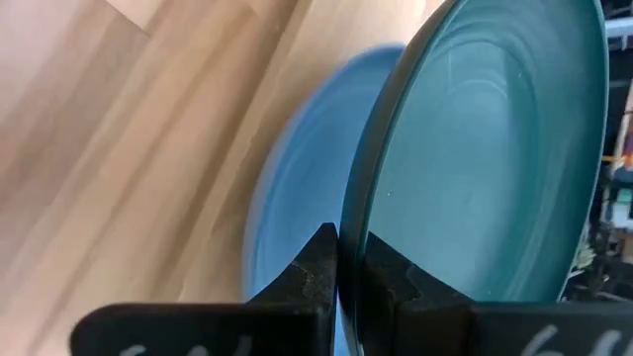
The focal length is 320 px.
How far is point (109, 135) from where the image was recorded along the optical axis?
0.441 feet

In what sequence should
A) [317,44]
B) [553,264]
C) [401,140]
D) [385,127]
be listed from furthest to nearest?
[553,264]
[317,44]
[401,140]
[385,127]

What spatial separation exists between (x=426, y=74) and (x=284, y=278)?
0.09 metres

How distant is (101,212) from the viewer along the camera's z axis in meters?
0.14

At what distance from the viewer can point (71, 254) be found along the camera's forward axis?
13.3cm

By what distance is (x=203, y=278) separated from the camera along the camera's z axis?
0.13 m

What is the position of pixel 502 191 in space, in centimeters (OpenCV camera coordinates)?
(10.2, 0.6, 17.2)

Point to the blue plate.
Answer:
(298, 209)

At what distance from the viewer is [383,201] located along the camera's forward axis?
123mm

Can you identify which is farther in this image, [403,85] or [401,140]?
[401,140]

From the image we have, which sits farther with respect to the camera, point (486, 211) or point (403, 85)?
point (486, 211)

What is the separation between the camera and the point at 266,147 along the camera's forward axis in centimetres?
13.8

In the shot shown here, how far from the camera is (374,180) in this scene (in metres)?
0.09

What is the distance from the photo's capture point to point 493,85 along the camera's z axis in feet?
0.48

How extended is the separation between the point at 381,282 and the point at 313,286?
0.01m

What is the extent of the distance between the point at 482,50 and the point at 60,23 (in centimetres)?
16.4

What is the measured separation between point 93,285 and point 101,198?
4.0 cm

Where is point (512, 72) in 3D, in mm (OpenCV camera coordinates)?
(93, -50, 149)
